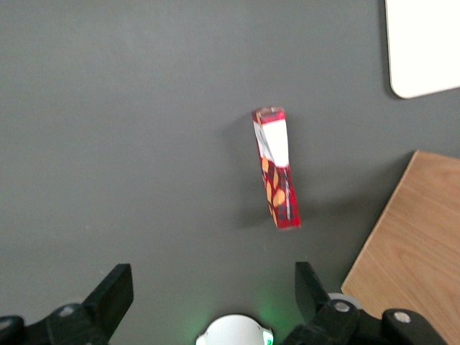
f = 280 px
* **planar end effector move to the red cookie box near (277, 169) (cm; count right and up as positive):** 9, 1
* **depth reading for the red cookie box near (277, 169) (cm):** 47
